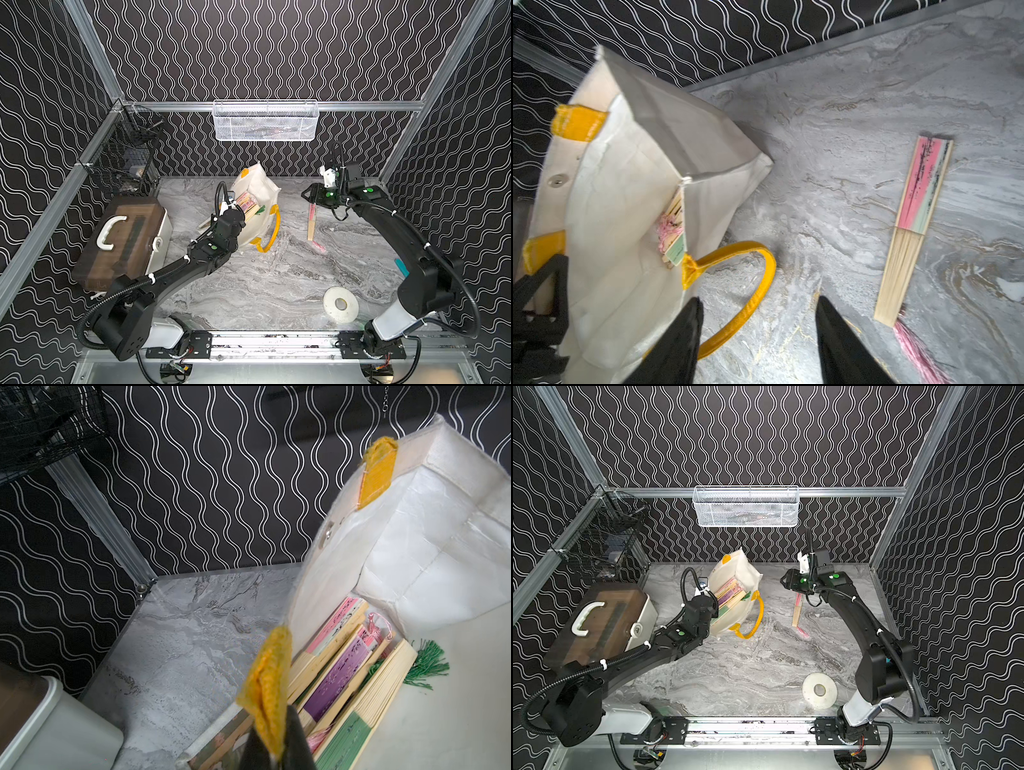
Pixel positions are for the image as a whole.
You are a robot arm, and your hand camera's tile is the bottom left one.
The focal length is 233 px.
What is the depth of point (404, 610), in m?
0.296
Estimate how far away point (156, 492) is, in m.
0.459
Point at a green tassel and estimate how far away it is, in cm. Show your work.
Pixel: (427, 665)
Endpoints: (420, 687), (440, 647)
Span in the image = √((440 - 420)² + (687 - 647)²) = 45 px
Real span ≈ 5.4 cm
Depth = focal length × real span / span in the image = 233 × 5.4 / 45 = 28.0 cm
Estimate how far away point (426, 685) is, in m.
0.281
